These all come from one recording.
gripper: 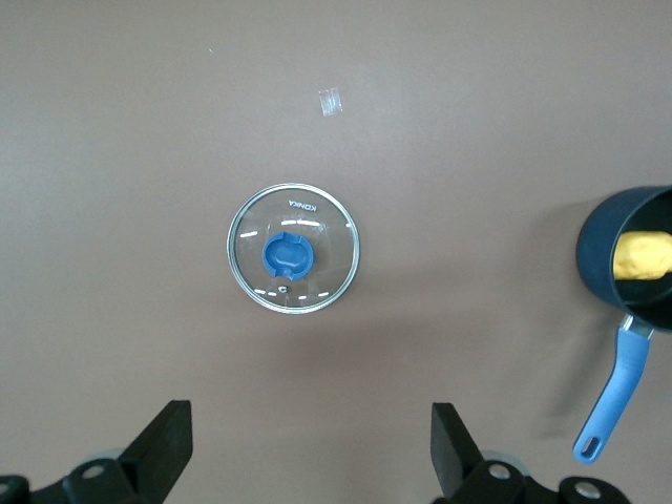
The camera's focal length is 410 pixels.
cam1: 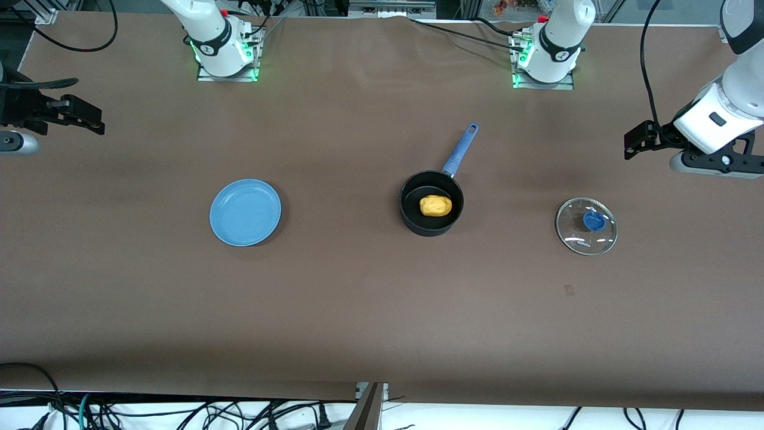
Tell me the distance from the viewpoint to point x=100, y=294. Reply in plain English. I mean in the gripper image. It's roughly 55.0 cm from the lens.
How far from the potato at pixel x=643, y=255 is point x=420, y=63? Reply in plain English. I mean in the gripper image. The distance is about 34.9 cm.
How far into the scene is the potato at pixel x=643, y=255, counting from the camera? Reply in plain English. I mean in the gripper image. The camera is 47.5 cm from the potato at pixel x=643, y=255.
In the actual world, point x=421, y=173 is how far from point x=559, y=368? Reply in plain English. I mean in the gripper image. About 32.3 cm apart.
